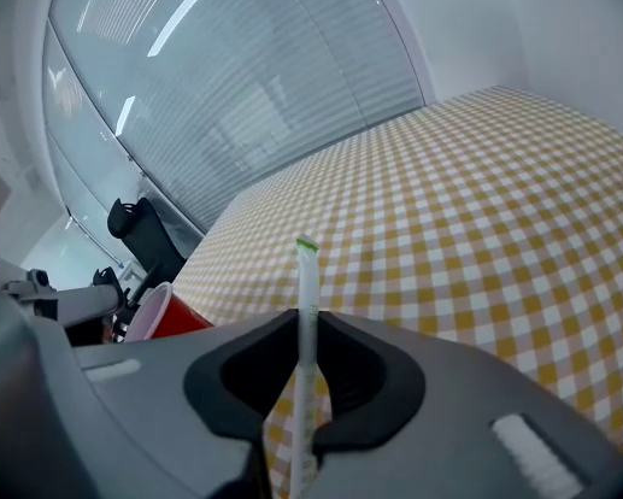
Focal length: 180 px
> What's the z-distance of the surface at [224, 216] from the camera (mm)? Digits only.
463
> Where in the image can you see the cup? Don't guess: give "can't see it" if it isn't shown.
[162, 310]
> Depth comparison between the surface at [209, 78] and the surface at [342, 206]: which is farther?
surface at [209, 78]
